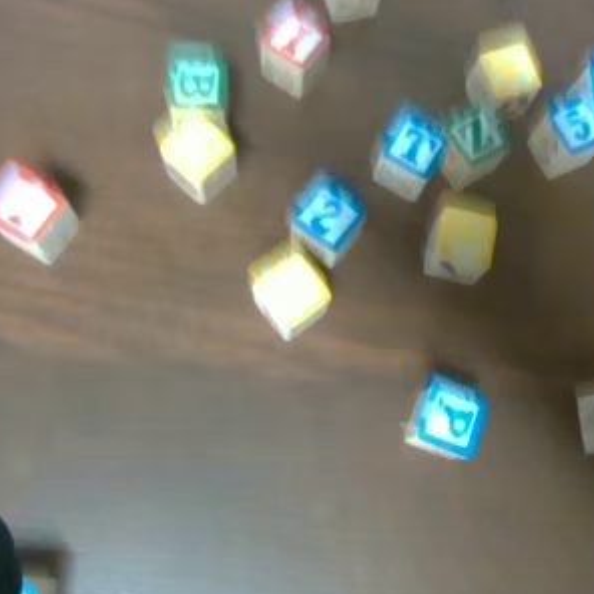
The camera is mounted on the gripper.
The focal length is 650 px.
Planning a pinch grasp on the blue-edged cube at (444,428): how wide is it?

3.5 cm or so.

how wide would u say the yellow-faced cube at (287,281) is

Best guess: 3.6 cm.

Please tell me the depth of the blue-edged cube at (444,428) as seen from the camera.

That's 32.6 cm.

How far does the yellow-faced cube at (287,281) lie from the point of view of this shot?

About 33.6 cm from the camera.

